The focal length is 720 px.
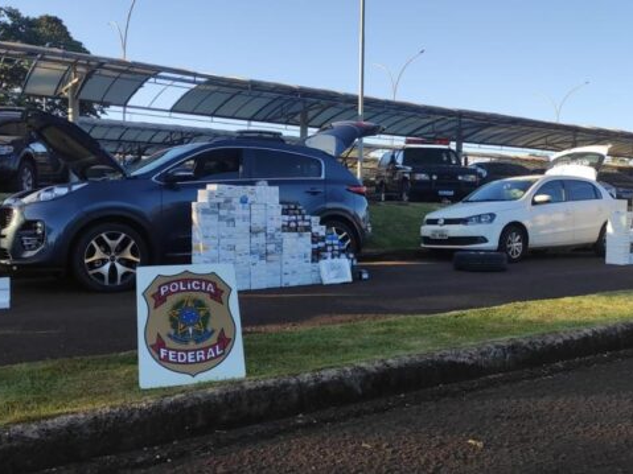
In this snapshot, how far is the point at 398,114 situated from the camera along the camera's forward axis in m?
31.0

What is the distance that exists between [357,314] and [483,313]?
1.20 metres

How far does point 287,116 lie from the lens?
3138 cm

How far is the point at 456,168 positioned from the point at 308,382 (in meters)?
17.5

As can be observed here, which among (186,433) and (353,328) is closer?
(186,433)

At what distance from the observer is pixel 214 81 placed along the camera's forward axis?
23906 millimetres

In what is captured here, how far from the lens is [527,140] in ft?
136

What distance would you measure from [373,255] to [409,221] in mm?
2621

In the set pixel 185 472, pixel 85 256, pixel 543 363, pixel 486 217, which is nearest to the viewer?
pixel 185 472

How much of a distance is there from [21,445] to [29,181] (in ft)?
34.0

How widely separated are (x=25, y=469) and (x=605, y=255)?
462 inches

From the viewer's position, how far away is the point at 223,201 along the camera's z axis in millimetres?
8380

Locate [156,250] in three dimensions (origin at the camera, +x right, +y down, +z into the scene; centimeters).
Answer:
(-190, 16, 861)

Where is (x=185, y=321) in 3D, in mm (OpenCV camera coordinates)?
(-785, 508, 4351)

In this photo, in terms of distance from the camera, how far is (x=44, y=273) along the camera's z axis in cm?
941

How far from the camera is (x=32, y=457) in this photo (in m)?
3.44

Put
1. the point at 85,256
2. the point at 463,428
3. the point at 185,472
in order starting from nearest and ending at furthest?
the point at 185,472 → the point at 463,428 → the point at 85,256

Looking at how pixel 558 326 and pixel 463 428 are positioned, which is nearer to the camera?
pixel 463 428

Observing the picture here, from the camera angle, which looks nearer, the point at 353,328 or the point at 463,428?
the point at 463,428

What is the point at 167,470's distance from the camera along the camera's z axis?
3454 mm

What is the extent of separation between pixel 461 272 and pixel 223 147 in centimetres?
412

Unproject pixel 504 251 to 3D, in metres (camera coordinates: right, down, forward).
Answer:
(3.23, 0.25, 12.45)

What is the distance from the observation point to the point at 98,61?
2120 cm
